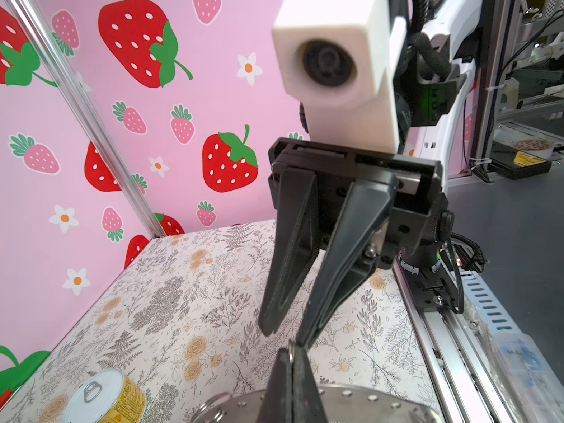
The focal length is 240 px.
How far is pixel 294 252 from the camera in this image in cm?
12.1

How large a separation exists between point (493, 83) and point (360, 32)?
0.682m

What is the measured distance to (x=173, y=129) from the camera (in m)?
0.702

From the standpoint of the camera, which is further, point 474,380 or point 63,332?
point 63,332

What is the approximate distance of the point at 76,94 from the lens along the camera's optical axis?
2.206 feet

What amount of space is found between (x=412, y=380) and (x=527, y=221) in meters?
0.407

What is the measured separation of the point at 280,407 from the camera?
63mm

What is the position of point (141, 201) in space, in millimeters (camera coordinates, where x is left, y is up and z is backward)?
(462, 29, -823)

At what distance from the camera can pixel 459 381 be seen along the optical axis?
0.282m

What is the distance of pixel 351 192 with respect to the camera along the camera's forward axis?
0.398ft

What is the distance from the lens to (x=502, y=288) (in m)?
0.362

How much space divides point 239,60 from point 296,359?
0.649 metres

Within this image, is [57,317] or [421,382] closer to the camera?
[421,382]

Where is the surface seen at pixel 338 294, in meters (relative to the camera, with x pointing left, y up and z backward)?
(-0.032, -0.043, -0.131)

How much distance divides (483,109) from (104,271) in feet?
3.451

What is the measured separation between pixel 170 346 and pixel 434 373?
434mm

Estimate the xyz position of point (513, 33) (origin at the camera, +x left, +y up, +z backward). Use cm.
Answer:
(-47.1, 33.7, -48.4)

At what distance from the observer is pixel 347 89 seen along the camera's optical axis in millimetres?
93

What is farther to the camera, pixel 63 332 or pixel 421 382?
pixel 63 332

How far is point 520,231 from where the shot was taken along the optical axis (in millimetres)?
443

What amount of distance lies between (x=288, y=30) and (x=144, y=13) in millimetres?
685

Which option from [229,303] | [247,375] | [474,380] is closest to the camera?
[474,380]

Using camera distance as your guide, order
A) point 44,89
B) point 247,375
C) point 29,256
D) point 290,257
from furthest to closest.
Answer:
point 44,89, point 29,256, point 247,375, point 290,257
